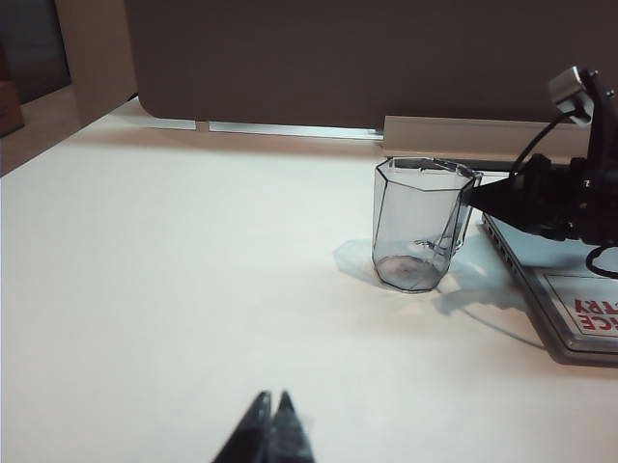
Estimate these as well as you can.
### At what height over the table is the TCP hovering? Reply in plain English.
The tips are 155 millimetres up.

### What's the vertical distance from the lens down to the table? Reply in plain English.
It's 235 millimetres up.

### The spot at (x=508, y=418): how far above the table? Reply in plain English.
Its height is 0 millimetres.

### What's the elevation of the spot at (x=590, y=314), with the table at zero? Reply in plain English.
Its height is 21 millimetres.

